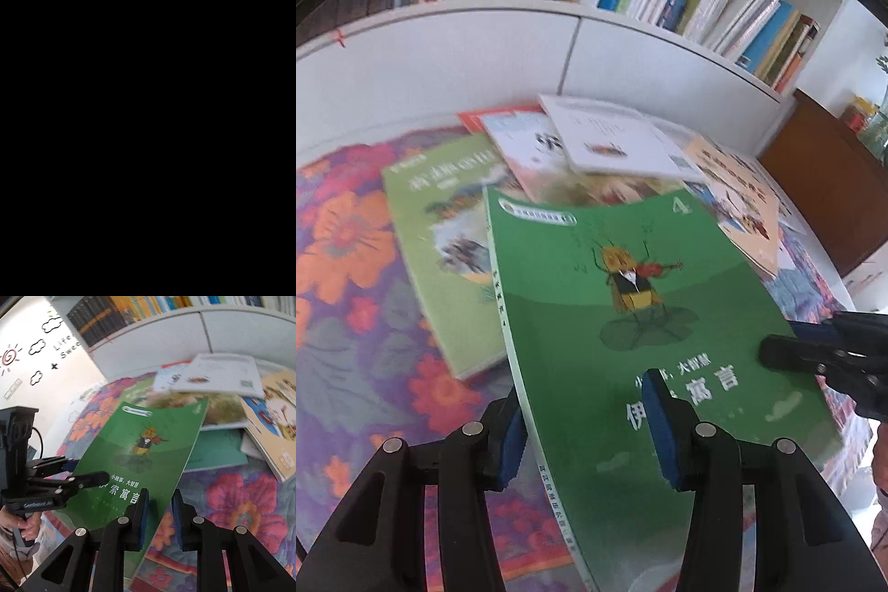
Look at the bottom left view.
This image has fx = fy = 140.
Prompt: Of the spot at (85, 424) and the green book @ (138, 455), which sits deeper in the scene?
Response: spot at (85, 424)

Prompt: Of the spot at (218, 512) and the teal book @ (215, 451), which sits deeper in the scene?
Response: teal book @ (215, 451)

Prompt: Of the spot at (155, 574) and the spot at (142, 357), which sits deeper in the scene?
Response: spot at (142, 357)

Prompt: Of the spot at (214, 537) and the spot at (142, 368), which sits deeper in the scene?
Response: spot at (142, 368)

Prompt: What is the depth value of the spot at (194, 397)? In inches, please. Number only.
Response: 8.5

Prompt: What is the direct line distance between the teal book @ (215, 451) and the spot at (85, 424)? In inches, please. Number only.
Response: 14.6

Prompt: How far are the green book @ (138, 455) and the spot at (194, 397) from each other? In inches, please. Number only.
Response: 5.3

